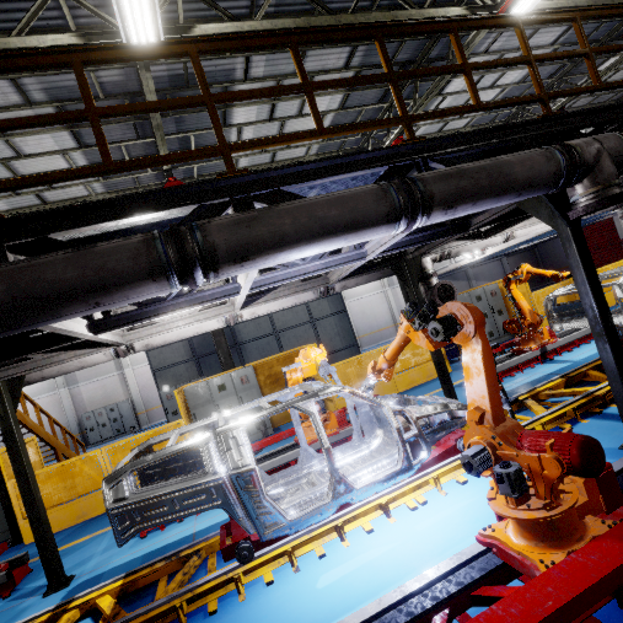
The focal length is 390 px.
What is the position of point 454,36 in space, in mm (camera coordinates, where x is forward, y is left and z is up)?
(4566, -1664, 3194)

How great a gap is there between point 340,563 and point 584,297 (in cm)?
428

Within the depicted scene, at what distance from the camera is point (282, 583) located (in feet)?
14.4

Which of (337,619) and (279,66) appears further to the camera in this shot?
(279,66)

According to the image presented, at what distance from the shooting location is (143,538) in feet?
23.3

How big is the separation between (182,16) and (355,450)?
870 centimetres

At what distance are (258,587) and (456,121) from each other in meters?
17.8

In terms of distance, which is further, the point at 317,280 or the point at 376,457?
the point at 317,280

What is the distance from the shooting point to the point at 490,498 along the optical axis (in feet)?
10.5

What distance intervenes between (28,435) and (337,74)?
27158 millimetres

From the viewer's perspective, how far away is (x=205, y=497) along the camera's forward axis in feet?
14.2

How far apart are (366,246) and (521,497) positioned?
12.9 ft

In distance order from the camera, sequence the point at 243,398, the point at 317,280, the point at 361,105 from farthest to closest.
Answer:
the point at 361,105, the point at 243,398, the point at 317,280

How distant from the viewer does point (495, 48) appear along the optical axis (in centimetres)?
1215

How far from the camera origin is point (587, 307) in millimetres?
4681

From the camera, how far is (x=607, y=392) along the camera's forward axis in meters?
6.26

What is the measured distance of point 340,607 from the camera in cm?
368

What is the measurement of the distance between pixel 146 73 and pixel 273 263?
246 inches

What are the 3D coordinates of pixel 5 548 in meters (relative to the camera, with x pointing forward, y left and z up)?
(7.53, 5.72, -4.45)

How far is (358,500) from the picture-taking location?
16.0 ft

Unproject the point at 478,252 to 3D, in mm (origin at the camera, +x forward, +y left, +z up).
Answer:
(26163, -11322, 3969)

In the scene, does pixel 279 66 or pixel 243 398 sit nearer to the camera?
pixel 279 66

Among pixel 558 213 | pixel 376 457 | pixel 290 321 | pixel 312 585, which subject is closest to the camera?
pixel 312 585
